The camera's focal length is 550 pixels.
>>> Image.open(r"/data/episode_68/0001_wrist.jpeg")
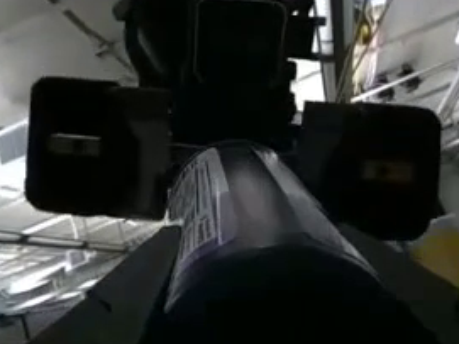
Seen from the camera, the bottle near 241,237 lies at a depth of 0.07m.
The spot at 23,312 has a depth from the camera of 5.37m.
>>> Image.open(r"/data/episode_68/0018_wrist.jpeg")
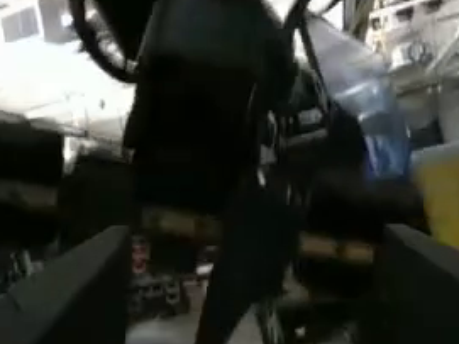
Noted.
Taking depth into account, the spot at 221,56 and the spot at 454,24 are 5.53m apart.
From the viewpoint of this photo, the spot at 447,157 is 1.04m away.
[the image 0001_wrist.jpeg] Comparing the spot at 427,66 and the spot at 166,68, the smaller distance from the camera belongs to the spot at 166,68.
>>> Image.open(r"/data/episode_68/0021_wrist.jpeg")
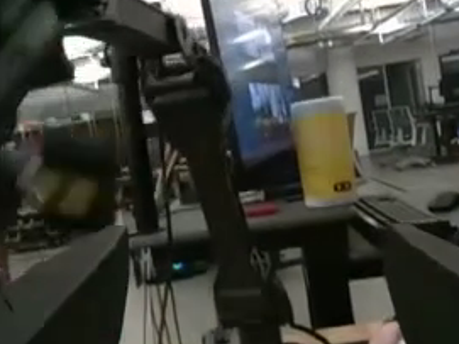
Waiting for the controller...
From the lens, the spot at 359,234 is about 1.14m away.
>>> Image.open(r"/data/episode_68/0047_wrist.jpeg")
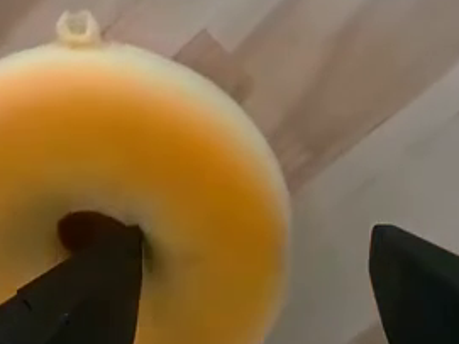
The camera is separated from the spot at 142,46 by 0.12m.
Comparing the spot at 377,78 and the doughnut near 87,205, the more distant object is the spot at 377,78.
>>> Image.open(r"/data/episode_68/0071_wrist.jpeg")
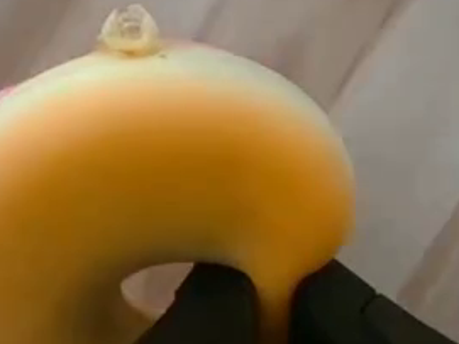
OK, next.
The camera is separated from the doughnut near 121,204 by 0.07m.
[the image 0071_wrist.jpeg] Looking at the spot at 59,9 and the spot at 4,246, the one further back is the spot at 59,9.
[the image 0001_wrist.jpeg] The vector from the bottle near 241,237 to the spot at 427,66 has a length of 5.61m.
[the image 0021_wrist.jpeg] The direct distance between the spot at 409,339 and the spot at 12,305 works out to 0.07m.
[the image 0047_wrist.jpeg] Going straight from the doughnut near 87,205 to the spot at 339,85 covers 0.06m.
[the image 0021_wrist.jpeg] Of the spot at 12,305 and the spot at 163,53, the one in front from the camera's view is the spot at 12,305.
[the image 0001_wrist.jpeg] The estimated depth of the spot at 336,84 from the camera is 3.74m.
